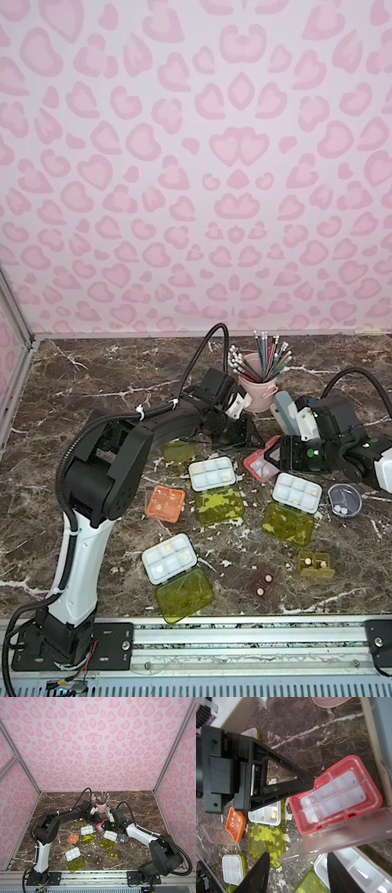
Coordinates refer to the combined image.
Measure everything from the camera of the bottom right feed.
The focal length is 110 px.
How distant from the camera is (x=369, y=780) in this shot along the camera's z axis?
0.394 ft

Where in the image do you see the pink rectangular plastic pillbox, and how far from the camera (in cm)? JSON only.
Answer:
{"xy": [337, 793], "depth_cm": 15.1}

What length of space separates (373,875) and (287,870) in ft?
0.46

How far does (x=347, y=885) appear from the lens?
60 millimetres

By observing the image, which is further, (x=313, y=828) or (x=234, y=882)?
(x=234, y=882)

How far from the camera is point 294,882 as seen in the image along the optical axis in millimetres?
193

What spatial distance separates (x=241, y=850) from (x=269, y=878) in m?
0.11

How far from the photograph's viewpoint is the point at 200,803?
1.539 ft

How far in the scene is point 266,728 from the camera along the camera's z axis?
0.25 m

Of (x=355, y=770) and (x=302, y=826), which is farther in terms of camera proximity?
(x=302, y=826)

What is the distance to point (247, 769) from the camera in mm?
100

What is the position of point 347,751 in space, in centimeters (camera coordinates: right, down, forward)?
(7.4, -5.6, 15.0)

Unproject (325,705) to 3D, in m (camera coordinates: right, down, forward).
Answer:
(0.048, -0.127, 0.167)

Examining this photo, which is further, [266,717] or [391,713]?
[266,717]

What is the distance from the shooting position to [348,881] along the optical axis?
6.2cm

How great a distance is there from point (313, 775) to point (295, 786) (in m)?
0.06

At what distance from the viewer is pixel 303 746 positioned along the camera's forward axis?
0.626 ft

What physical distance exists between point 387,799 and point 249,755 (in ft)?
0.50
